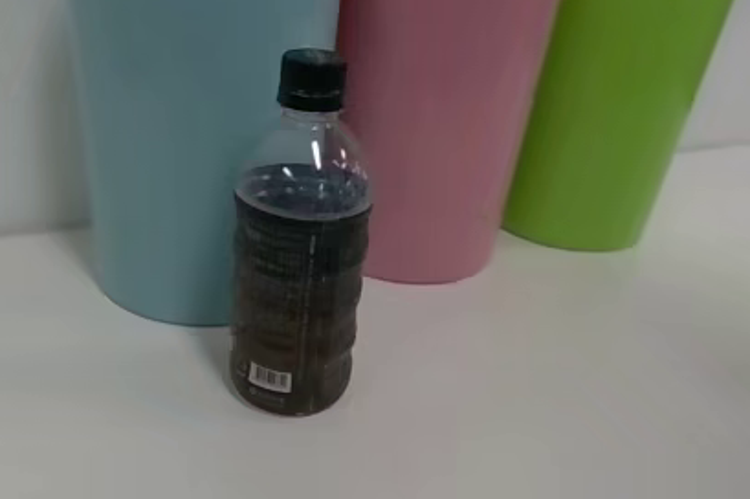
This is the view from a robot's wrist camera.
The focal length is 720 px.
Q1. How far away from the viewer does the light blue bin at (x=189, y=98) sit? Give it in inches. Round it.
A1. It's about 15 in away.

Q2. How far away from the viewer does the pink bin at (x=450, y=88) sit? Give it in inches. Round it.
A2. It's about 18 in away.

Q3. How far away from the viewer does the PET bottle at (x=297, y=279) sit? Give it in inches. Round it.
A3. It's about 14 in away.

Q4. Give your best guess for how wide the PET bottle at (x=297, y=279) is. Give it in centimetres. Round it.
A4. Something like 6 cm.

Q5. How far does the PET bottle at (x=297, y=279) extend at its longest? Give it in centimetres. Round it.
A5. Probably 19 cm.

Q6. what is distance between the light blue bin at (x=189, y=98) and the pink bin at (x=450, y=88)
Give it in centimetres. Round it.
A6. About 17 cm.

